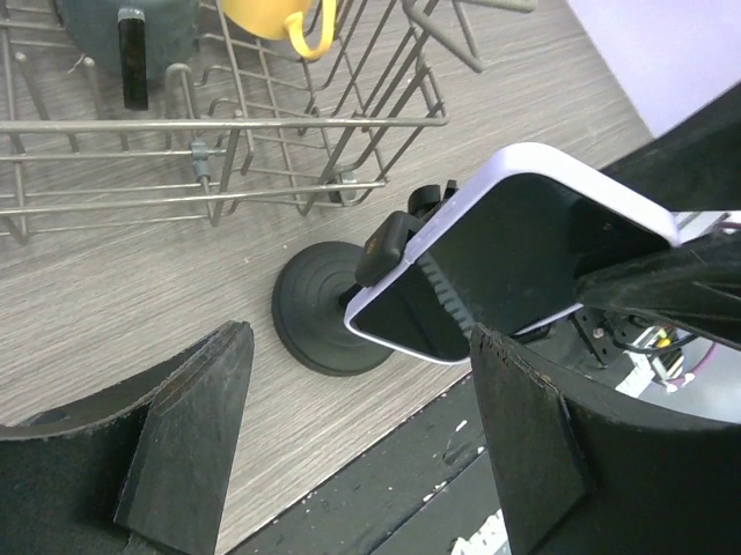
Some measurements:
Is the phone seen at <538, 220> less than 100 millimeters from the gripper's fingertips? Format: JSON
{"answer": true}
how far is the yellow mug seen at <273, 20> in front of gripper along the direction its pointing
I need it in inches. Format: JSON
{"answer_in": 12.0}
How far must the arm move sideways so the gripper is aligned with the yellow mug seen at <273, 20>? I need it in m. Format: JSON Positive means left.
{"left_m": 0.071}
